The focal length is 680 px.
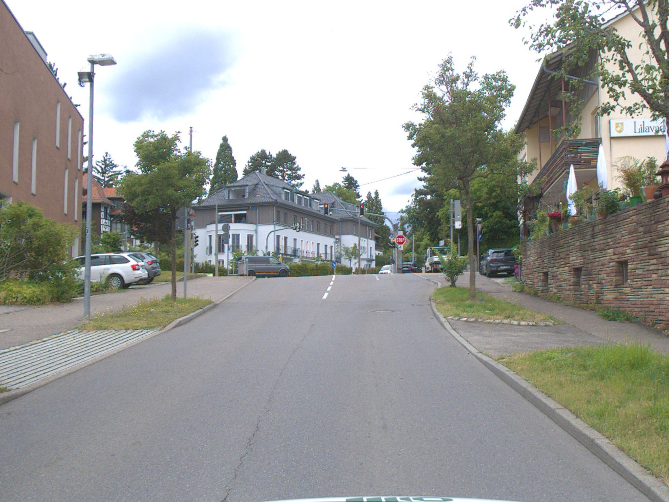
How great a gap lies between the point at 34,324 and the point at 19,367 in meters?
6.03

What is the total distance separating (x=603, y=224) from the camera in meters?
16.9

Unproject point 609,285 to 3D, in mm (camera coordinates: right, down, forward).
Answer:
(6757, 804, 16283)

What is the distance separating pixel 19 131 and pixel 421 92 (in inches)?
787

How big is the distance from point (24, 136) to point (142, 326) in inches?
788

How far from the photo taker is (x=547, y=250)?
21528mm

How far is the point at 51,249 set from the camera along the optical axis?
20.6 metres

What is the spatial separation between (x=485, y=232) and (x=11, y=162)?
36.4m

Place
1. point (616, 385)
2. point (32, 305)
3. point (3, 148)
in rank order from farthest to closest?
point (3, 148) > point (32, 305) > point (616, 385)

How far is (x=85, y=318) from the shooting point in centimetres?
1645

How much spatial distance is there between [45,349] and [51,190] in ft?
87.4

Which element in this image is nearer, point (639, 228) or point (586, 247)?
point (639, 228)

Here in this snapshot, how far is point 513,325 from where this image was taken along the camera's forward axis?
13536mm

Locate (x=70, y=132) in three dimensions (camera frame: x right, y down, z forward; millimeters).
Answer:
(-15737, -6764, 41090)

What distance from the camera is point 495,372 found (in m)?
8.63

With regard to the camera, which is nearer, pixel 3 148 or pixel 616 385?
pixel 616 385

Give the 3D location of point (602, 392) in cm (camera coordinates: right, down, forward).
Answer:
(258, 129, 639)

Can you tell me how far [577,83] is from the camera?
7.51 meters

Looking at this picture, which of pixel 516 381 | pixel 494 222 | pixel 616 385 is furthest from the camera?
pixel 494 222

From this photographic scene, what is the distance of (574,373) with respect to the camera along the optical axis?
7.37m

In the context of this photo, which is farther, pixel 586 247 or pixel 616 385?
pixel 586 247

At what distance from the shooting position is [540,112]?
1288 inches

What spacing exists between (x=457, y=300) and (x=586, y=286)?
136 inches
